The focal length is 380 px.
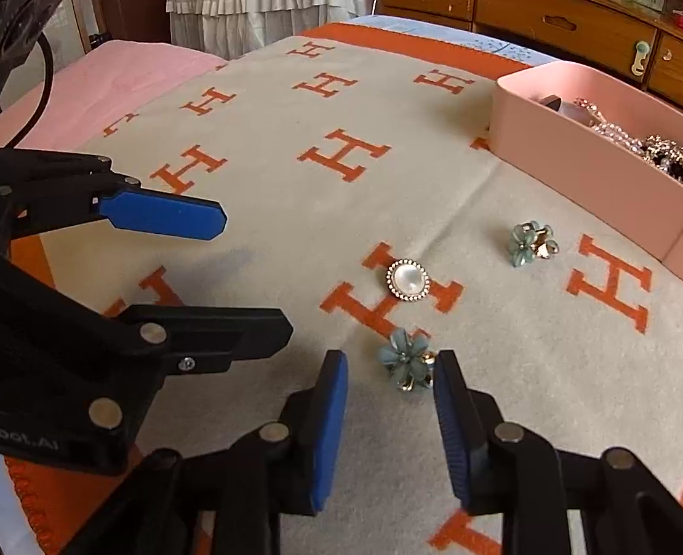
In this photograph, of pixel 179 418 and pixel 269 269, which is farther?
pixel 269 269

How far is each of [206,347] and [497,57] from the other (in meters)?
0.407

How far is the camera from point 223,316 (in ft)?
0.340

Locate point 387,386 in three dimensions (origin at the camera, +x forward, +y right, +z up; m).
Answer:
(0.132, 0.016, -0.040)

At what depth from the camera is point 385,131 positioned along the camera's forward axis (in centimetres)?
24.1

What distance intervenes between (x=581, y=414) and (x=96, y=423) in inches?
5.86

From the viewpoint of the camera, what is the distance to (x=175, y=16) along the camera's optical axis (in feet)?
5.533

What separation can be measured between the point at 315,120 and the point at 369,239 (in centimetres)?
12.9

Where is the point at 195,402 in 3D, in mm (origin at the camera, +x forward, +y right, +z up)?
(134, -58, -48)

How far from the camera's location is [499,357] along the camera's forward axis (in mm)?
133

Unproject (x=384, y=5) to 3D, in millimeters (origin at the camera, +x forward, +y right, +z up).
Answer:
(953, 109, 854)

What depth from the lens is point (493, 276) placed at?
0.158 m

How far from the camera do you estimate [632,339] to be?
0.418ft

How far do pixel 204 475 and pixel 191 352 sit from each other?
0.112 feet

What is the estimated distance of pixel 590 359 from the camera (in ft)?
0.413

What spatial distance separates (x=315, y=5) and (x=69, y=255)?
1.218 metres

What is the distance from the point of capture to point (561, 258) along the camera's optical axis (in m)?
0.160

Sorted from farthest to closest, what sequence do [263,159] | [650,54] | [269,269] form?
[650,54] → [263,159] → [269,269]

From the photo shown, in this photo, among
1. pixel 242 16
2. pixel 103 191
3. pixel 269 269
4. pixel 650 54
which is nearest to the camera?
pixel 103 191

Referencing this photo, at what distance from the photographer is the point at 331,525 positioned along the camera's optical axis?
0.338 feet

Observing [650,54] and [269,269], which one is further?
[650,54]

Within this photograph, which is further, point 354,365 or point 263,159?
point 263,159

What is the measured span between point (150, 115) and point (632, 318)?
1.326 feet
